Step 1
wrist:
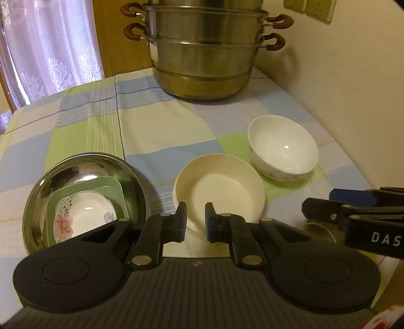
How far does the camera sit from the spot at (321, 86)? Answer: 390 mm.
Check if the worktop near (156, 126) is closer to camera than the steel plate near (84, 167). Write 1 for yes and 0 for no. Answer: 0
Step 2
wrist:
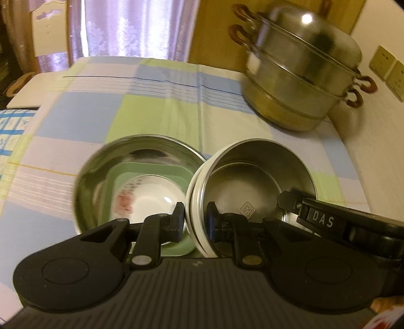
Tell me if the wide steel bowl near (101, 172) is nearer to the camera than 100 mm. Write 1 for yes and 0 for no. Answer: 0
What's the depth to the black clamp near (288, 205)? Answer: 158 mm.
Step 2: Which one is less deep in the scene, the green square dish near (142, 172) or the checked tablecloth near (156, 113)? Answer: The green square dish.
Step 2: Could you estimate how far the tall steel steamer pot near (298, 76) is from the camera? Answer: 312 mm.
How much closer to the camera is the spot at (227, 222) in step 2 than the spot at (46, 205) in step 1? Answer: 126 mm.
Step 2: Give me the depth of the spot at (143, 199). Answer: 268 mm.
